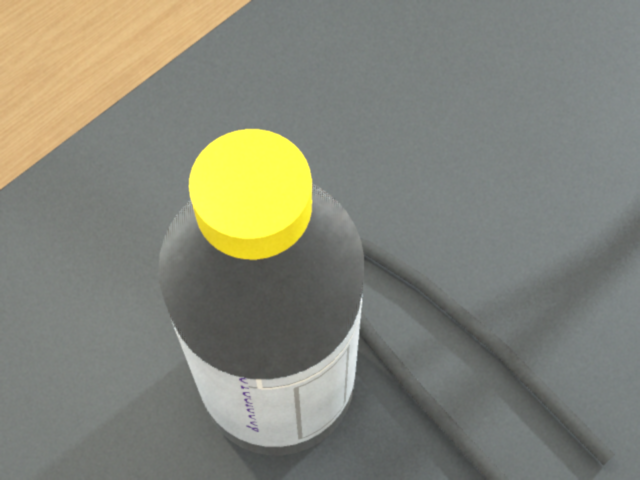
[request] Quick check: how far is the spot at (206, 206) from the bottle at (265, 293)?
a) 5.0 cm b) 3.4 cm c) 7.6 cm d) 11.3 cm
[reply] b
[request] how far away is the bottle at (265, 293) from the camera in this shot
a) 59.0 cm b) 123.0 cm c) 28.3 cm d) 256.7 cm
[reply] c
[request] What is the direct line distance between the spot at (356, 83) and the spot at (232, 119)?
a) 3.0 cm b) 5.7 cm
[reply] b
[request] Taking the spot at (206, 206) as the reference, how far behind it is the spot at (447, 249) in depth?
a) 18.1 cm b) 74.2 cm c) 36.6 cm d) 150.3 cm
[reply] a
[request] Compute the depth of the spot at (356, 83) in camera coordinates.
a) 23.7 cm b) 47.4 cm
[reply] b
